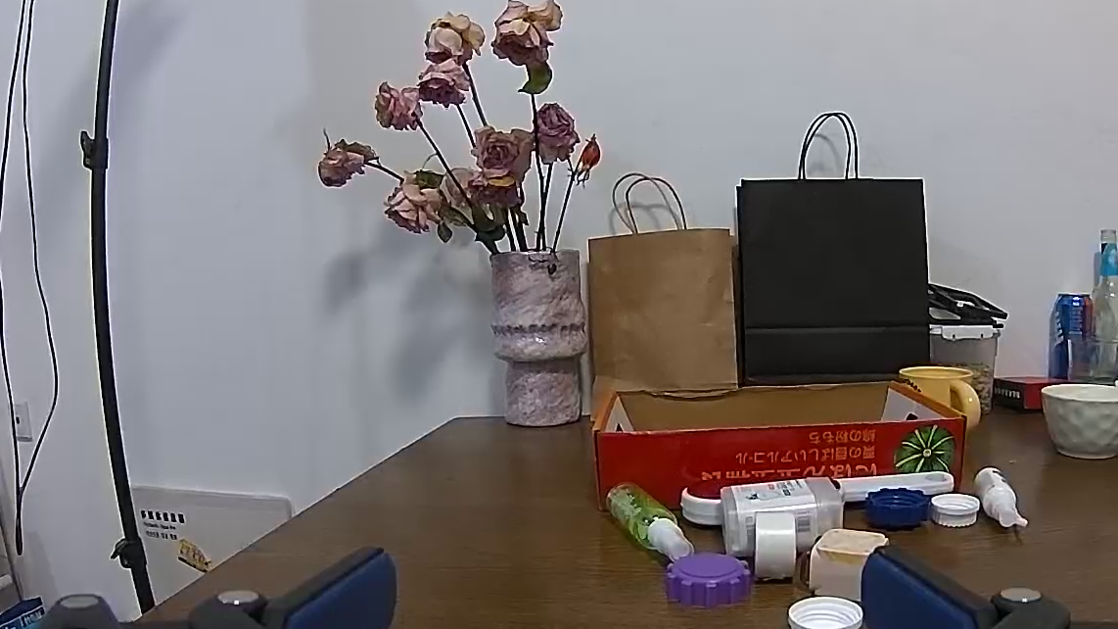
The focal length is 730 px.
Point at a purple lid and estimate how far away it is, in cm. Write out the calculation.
Position in the image: (696, 578)
Edges: (666, 580), (751, 580)
Apparent size = 751 - 666 = 85 px
Physical size ≈ 5.3 cm
Distance from the camera = focal length · physical size / apparent size = 730 · 5.3 / 85 = 45.5 cm
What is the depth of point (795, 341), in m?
0.94
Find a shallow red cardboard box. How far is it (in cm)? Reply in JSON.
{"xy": [659, 442], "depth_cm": 60.0}
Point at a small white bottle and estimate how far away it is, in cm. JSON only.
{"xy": [996, 495], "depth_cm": 52.3}
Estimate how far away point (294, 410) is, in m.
1.15
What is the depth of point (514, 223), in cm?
95.9
